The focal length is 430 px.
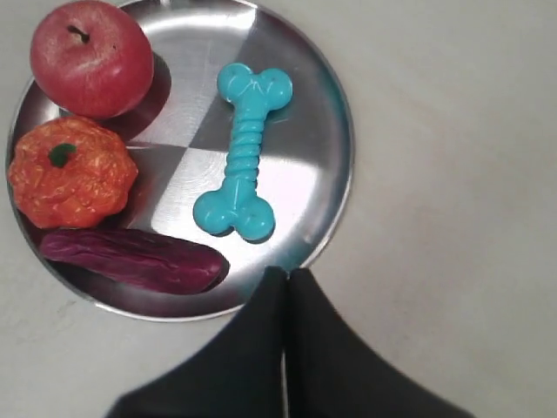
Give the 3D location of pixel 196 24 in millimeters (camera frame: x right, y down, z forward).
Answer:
(-67, -138, 357)

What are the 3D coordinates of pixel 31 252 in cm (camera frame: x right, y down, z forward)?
(-18.4, 4.6, 32.5)

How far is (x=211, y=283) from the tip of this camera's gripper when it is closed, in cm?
19.9

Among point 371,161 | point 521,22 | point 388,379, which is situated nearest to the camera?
point 388,379

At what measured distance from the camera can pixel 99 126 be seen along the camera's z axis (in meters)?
0.31

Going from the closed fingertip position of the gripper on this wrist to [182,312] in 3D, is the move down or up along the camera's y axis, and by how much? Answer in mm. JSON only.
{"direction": "down", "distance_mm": 51}

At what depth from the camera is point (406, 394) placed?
0.202 ft

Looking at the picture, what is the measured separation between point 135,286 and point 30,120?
157mm

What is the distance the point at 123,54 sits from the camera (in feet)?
0.96

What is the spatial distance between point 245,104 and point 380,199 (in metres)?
0.13

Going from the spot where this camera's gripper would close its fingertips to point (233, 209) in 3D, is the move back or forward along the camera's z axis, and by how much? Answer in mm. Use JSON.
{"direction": "forward", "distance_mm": 186}

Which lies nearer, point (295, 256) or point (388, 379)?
point (388, 379)

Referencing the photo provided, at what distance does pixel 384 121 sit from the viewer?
350mm

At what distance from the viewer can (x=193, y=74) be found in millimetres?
353

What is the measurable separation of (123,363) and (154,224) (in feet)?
0.33

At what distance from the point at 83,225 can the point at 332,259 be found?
0.18 m

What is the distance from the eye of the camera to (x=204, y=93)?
1.147 ft

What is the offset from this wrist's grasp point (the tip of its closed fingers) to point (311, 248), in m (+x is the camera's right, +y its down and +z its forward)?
(0.023, 0.008, 0.194)

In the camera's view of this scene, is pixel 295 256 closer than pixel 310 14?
Yes

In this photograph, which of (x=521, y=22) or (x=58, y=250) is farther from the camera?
(x=521, y=22)

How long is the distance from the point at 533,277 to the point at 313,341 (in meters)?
0.31

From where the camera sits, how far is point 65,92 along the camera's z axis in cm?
29.0

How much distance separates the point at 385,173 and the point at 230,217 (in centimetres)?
12.9

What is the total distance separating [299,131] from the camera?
1.124 ft

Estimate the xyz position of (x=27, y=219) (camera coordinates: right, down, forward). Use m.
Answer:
(-0.183, 0.020, 0.317)

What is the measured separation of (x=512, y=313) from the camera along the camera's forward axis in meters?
0.32

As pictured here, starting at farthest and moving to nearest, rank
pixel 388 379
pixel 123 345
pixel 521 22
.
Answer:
1. pixel 521 22
2. pixel 123 345
3. pixel 388 379
